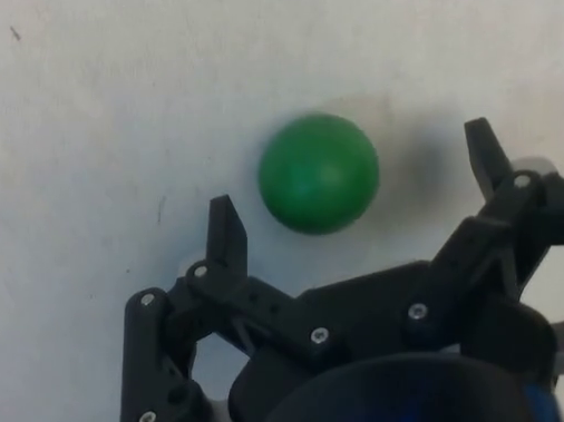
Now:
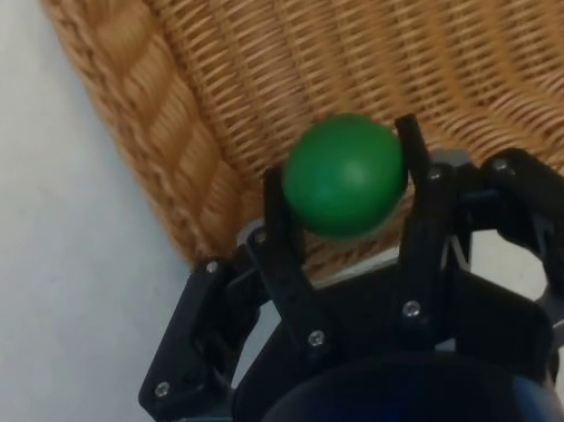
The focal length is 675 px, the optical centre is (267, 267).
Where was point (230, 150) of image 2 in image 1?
out of view
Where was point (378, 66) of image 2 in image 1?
out of view
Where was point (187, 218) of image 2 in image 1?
out of view
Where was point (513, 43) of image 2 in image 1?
out of view
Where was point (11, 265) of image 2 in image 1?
out of view
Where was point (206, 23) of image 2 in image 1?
out of view
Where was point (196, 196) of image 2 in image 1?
out of view
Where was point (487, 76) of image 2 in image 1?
out of view
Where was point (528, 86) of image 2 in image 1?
out of view
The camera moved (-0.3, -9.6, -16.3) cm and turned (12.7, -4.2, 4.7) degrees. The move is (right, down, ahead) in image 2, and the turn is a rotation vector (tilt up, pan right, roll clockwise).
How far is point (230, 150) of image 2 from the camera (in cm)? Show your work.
In image 1: out of view, so can't triangulate
Depth ≈ 33.5 cm
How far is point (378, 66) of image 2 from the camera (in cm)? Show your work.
In image 1: out of view, so can't triangulate
Depth ≈ 32.2 cm
